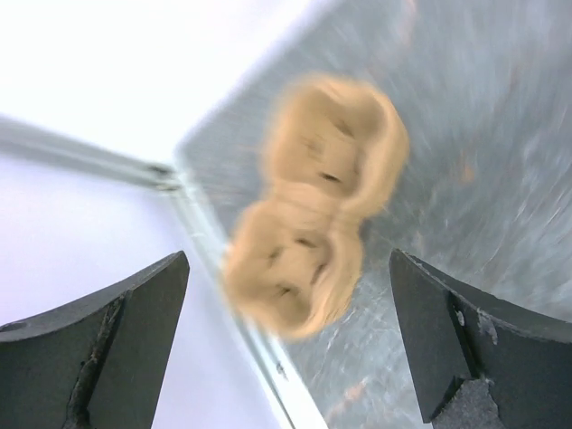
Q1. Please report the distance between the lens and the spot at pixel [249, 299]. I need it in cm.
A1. approximately 29.7 cm

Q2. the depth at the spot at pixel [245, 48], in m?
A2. approximately 0.441 m

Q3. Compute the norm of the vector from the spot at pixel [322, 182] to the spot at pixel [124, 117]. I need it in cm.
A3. approximately 27.4 cm

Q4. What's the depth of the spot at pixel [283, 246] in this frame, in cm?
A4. approximately 32.5 cm

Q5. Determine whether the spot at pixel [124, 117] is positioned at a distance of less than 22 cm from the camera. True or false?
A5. false

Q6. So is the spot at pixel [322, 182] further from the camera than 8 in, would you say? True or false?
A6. true

